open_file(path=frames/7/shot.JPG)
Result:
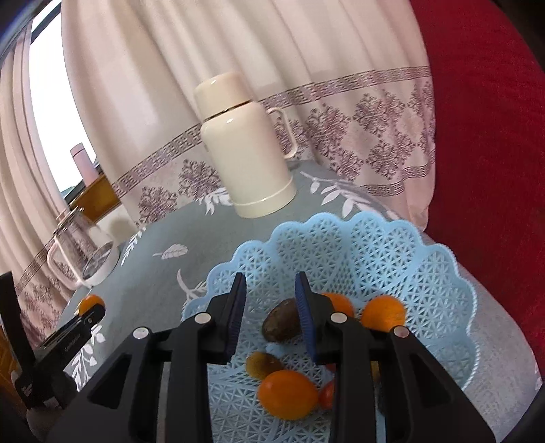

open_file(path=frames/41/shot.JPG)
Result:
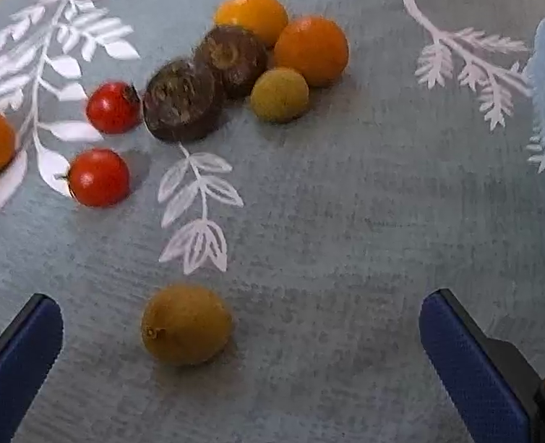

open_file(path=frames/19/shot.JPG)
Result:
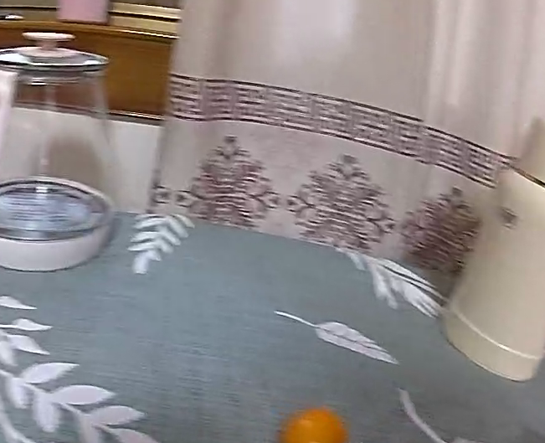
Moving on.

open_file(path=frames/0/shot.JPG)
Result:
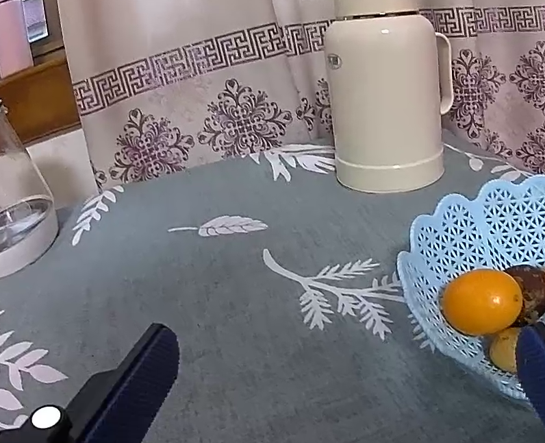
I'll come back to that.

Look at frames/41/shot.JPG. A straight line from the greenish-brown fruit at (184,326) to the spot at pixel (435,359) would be 7.2 cm long.
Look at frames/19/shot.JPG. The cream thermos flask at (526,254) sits 45.2 cm from the camera.
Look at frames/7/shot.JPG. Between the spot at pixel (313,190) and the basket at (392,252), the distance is 21.3 cm.
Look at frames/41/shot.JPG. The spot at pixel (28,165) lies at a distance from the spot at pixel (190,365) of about 15.6 cm.
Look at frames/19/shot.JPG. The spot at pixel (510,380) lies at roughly 46.1 cm from the camera.
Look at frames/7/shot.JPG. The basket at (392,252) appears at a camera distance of 15.8 cm.
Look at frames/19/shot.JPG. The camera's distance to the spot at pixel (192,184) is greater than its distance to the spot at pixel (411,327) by 10.9 cm.
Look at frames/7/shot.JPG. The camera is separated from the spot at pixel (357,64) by 46.2 cm.
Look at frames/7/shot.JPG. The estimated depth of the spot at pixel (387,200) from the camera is 70.8 cm.
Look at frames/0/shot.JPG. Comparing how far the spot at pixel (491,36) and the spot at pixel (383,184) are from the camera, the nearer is the spot at pixel (383,184).
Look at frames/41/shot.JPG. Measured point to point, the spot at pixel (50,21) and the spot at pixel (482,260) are 39.4 cm apart.
